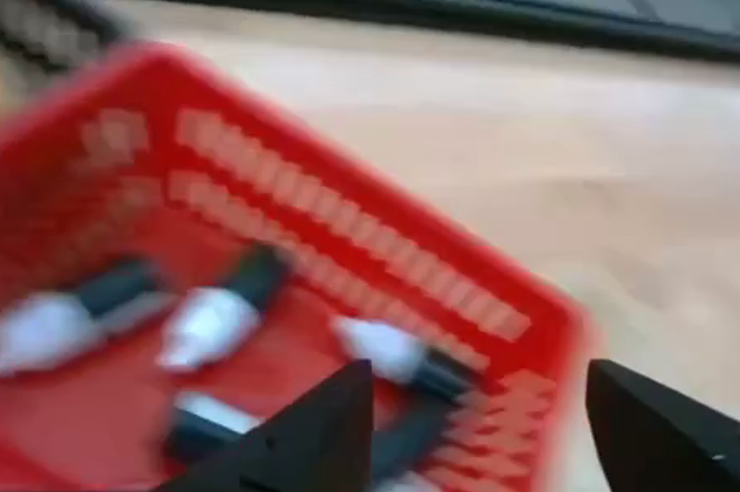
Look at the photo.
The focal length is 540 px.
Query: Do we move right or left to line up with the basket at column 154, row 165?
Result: left
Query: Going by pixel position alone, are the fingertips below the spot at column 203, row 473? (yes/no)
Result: no
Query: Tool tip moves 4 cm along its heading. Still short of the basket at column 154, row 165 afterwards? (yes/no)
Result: yes
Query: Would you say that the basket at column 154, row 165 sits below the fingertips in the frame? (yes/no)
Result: no
